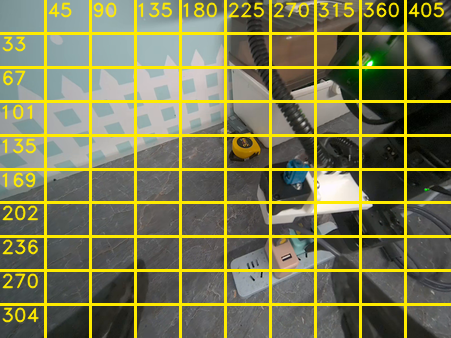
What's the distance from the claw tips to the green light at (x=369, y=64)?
12.9 cm
